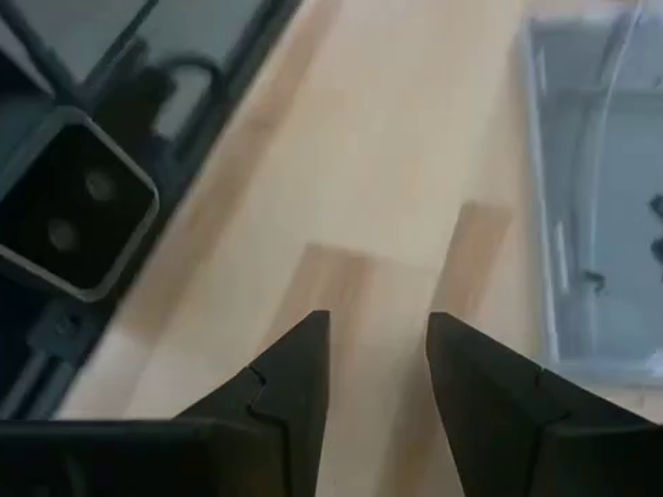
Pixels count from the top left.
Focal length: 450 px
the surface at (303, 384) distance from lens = 7.0 cm
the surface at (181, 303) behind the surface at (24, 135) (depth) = 2.7 cm
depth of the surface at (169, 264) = 15.3 cm
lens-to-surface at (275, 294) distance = 13.7 cm
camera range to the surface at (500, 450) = 6.8 cm
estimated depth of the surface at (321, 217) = 14.7 cm
